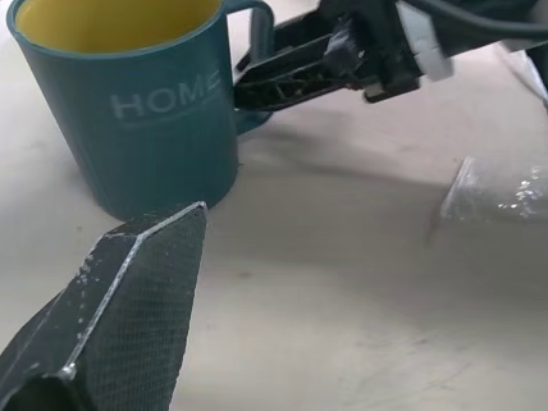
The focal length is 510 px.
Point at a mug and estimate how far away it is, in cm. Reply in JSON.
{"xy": [146, 103], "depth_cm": 18.8}
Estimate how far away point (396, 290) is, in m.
0.214
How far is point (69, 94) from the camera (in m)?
0.181
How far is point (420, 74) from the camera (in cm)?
22.4
